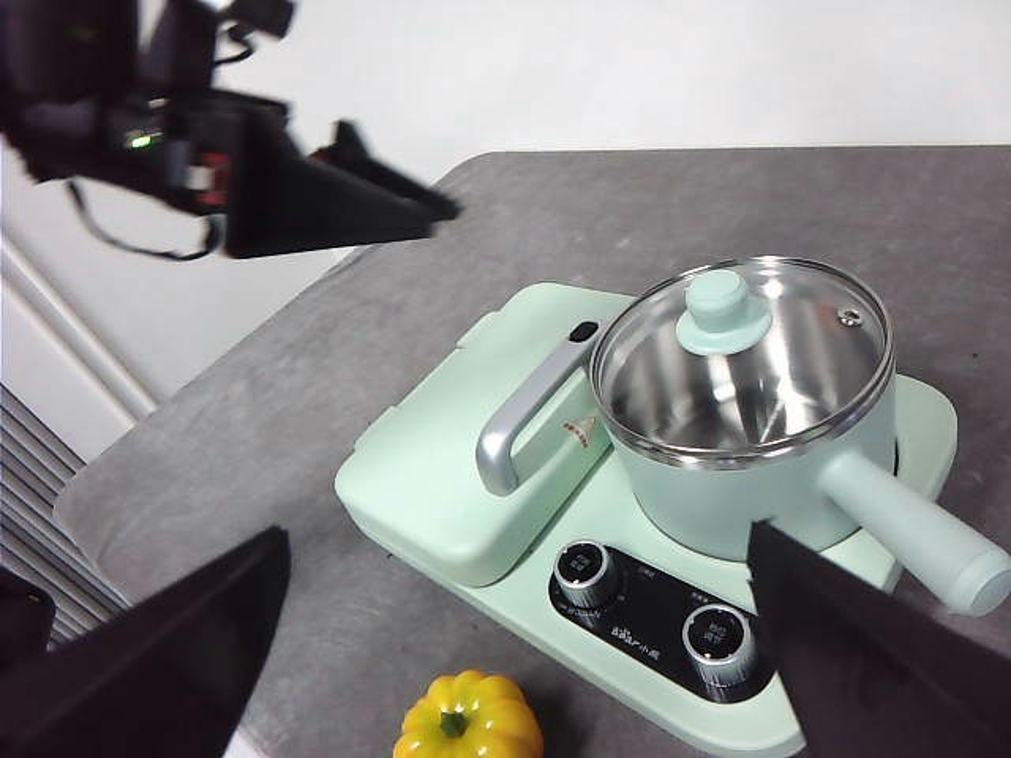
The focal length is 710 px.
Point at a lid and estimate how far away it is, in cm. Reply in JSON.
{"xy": [749, 359], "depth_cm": 36.9}
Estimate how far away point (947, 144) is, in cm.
70.4
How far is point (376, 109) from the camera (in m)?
1.247
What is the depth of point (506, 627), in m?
0.479
